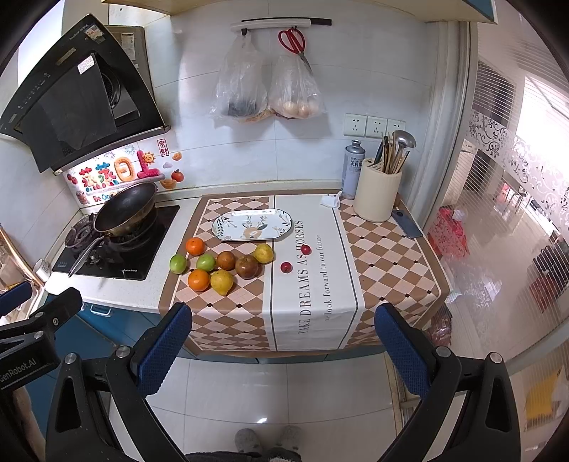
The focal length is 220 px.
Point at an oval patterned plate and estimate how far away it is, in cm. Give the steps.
Position in the image: (269, 223)
Endpoints: (212, 227), (291, 223)
Size in the image = sqrt((291 - 212)^2 + (227 - 223)^2) = 79 px
Actual size: about 28.3 cm
Depth = focal length * actual size / size in the image = 220 * 28.3 / 79 = 78.8 cm
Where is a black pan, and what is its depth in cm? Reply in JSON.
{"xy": [123, 212], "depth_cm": 76.5}
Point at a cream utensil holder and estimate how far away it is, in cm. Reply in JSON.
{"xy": [376, 193], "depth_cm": 69.0}
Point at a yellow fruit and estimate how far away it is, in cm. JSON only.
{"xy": [222, 279], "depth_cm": 55.9}
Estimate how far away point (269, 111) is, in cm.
66.6
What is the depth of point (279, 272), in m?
0.631
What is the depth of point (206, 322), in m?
0.568
